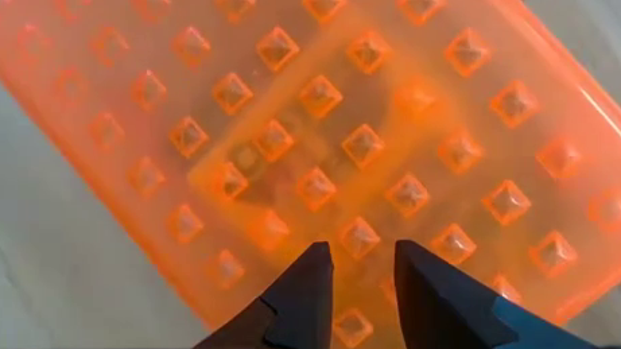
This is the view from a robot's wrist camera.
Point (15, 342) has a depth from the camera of 8 inches.
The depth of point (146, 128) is 5 inches.
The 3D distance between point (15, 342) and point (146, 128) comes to 6 inches.
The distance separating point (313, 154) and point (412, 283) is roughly 2 inches.
